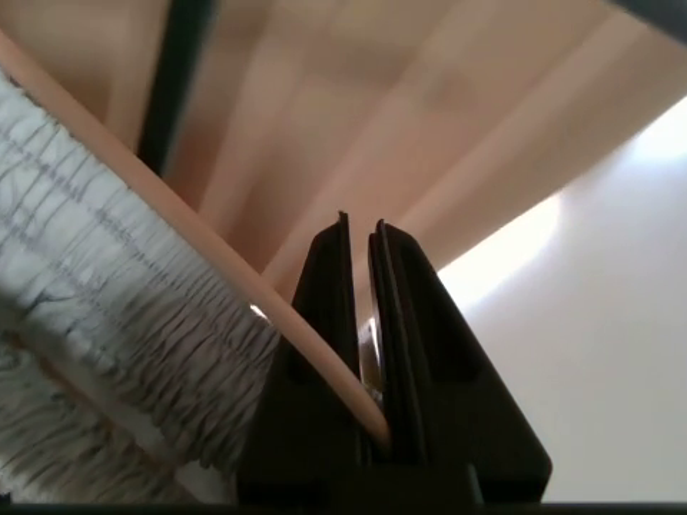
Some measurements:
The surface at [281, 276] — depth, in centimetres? roughly 103.5 cm
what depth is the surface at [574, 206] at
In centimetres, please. roughly 82.1 cm
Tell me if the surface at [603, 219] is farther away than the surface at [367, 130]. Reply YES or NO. YES
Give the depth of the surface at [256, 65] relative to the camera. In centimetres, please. roughly 52.3 cm
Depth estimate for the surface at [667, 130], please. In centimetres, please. roughly 69.5 cm
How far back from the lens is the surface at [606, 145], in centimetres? roughly 74.8 cm
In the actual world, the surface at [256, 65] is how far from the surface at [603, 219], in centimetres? roughly 61.1 cm
